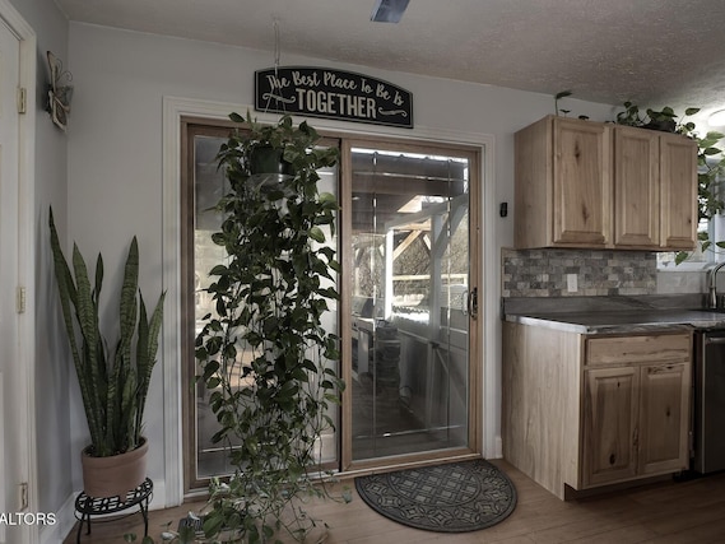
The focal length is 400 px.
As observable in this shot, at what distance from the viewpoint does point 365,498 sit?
84.8 inches

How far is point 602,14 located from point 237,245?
1.97 metres

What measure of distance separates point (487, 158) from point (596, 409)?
1.58 m

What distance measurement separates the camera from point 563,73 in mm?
2469

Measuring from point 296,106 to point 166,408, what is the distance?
174 cm

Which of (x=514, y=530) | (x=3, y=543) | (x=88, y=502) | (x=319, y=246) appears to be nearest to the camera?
(x=3, y=543)

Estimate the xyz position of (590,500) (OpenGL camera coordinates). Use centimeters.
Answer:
(122, -122, -221)

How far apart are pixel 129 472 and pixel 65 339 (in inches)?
27.4

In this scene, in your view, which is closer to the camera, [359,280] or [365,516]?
[365,516]

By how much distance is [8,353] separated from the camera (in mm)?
1418

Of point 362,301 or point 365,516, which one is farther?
point 362,301

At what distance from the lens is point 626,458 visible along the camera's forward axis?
2.22 metres

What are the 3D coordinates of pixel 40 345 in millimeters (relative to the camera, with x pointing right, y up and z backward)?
(-1309, -300, -1591)

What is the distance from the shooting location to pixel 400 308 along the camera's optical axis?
255 centimetres

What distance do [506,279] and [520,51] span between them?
52.4 inches

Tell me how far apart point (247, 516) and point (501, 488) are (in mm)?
1391

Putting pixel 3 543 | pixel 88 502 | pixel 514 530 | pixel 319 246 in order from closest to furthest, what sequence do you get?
pixel 3 543 < pixel 88 502 < pixel 514 530 < pixel 319 246

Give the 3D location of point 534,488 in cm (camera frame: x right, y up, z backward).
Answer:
(96, -121, -230)

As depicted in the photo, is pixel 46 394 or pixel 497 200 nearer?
pixel 46 394

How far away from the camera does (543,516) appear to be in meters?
2.04

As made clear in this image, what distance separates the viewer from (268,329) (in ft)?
5.76

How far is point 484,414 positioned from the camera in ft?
8.70

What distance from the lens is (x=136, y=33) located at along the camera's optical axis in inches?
77.6
